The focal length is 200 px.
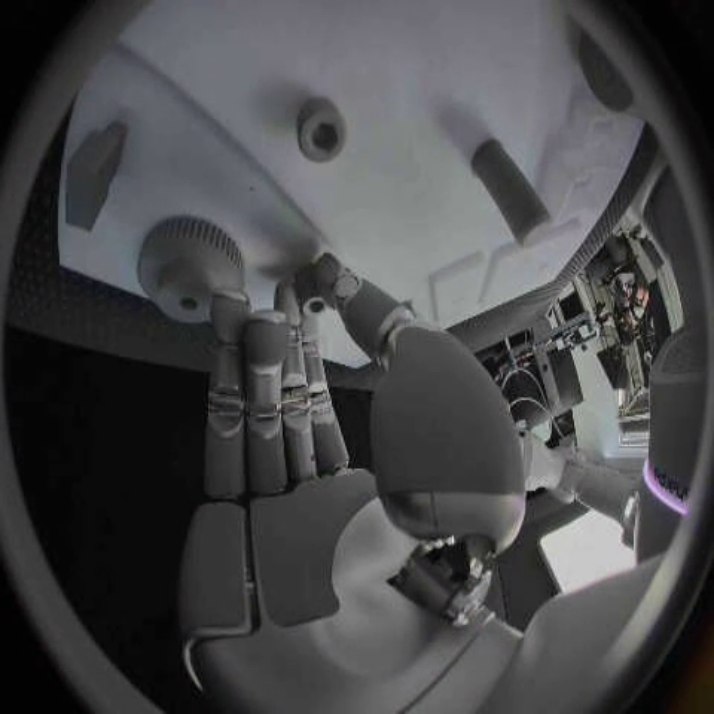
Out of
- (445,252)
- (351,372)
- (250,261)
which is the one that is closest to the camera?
(250,261)

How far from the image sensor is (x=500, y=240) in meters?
0.13

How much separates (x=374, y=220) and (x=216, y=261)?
0.08m

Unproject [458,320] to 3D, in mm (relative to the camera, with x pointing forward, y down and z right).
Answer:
(288, -45, 170)

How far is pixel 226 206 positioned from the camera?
0.07 meters

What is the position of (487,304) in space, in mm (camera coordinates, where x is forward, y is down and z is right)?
(252, -62, 200)

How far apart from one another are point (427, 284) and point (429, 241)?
6.0 cm

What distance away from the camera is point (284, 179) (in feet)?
0.20

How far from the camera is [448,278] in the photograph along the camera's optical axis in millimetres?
156

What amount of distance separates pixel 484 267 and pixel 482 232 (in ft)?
0.16

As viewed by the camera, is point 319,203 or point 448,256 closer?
point 319,203

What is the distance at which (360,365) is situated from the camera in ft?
1.25

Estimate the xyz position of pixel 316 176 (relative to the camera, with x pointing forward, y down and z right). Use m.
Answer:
(0.063, -0.054, -0.013)

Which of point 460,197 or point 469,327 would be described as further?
point 469,327

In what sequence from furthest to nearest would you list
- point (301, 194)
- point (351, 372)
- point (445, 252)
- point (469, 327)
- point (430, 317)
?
point (351, 372) > point (469, 327) > point (430, 317) > point (445, 252) > point (301, 194)

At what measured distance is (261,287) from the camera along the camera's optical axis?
12.6 centimetres

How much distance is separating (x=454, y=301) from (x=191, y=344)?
0.28 metres

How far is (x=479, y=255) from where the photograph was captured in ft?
0.47

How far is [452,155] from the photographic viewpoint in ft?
0.20

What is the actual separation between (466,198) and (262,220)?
0.11 metres

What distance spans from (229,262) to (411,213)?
9.4 centimetres

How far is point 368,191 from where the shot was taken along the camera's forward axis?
0.07 meters
